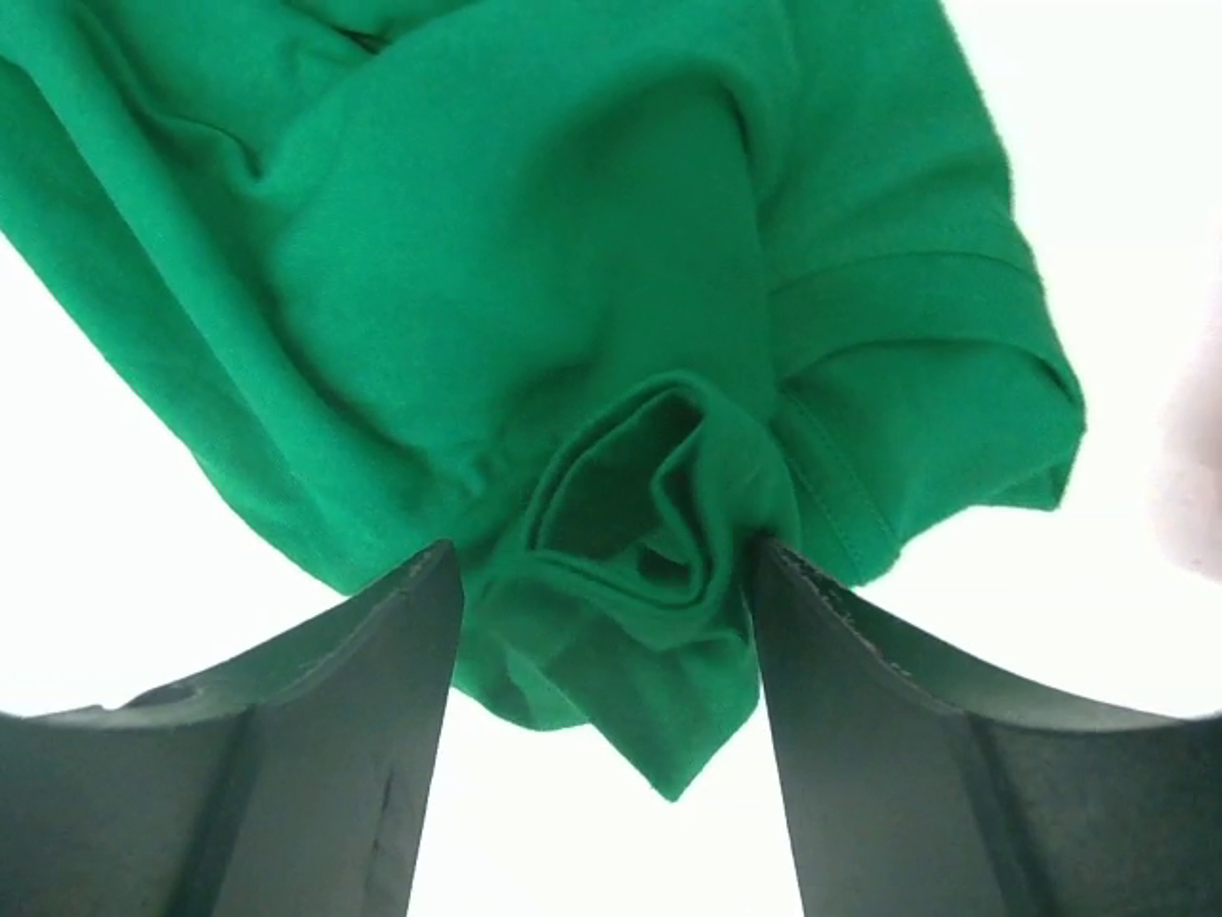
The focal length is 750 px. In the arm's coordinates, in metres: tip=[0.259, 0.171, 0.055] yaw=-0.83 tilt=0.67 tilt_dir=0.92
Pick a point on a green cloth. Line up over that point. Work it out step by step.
Green cloth: at (592, 291)
Spot straight below the gripper: (606, 556)
Offset right in the image ≈ -0.002 m
Offset up in the image ≈ 0.051 m
Image right, in the arm's axes = (cos(yaw), sin(yaw)) = (cos(-0.83), sin(-0.83)) = (0.675, -0.738)
Image up, in the arm's axes = (-sin(yaw), cos(yaw)) = (0.738, 0.675)
Move = offset right × image right + offset up × image up = -0.002 × (0.675, -0.738) + 0.051 × (0.738, 0.675) = (0.036, 0.036) m
Goal = tip + move = (0.259, 0.171) + (0.036, 0.036) = (0.295, 0.207) m
Distance to move = √(0.036² + 0.036²) = 0.051 m
Lined up before moving (within 0.02 m)? 0.051 ≥ 0.02, so no
